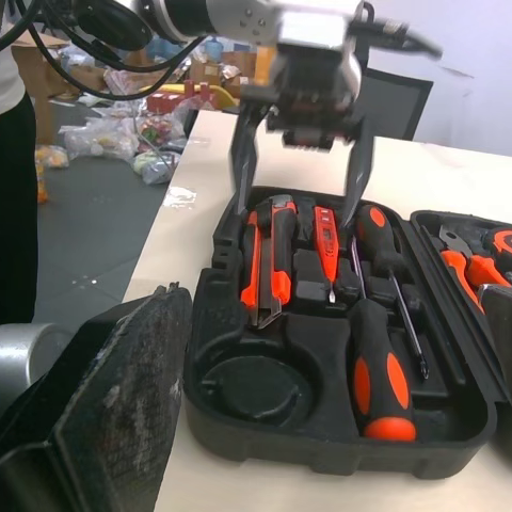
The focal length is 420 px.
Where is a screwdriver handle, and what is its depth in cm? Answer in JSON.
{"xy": [383, 399], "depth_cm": 19.4}
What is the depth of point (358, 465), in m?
0.18
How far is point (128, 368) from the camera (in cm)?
6.5
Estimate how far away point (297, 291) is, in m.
0.26
